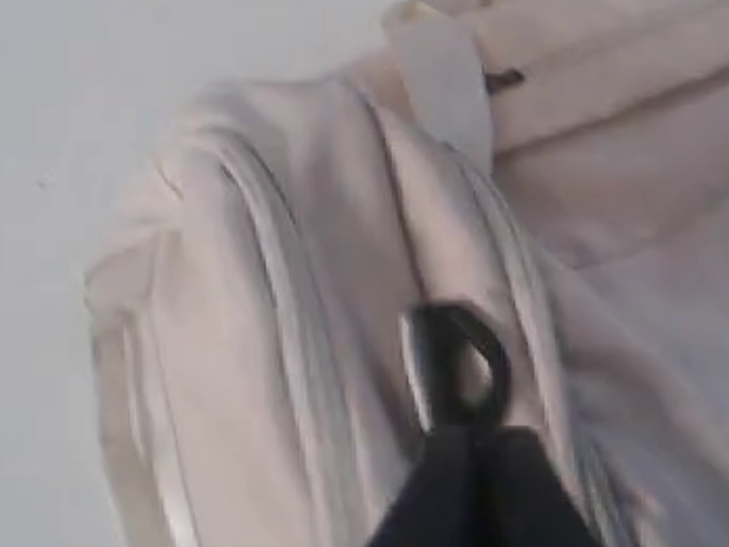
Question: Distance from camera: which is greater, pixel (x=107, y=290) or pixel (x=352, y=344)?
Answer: pixel (x=107, y=290)

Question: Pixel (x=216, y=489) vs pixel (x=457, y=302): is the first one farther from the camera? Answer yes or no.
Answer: yes

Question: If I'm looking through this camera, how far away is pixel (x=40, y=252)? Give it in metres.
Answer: 0.543 m

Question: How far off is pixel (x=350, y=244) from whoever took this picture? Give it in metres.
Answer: 0.332 m

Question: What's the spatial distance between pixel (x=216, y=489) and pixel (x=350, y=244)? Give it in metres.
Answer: 0.148 m

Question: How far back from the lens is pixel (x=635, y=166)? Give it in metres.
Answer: 0.454 m

